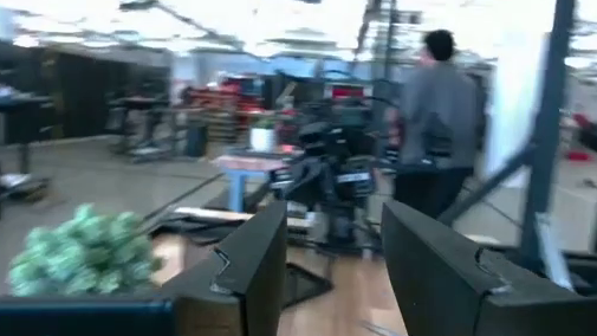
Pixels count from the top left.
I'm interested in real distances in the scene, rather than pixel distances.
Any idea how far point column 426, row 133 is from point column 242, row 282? Around 1.80m.
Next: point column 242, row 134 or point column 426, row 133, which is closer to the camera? Point column 426, row 133.
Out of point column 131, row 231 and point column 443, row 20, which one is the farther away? Point column 443, row 20.
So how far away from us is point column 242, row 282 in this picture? Around 0.06m.
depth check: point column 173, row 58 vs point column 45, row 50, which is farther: Point column 173, row 58.
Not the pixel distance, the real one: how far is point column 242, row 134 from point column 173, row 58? Around 1.34m.
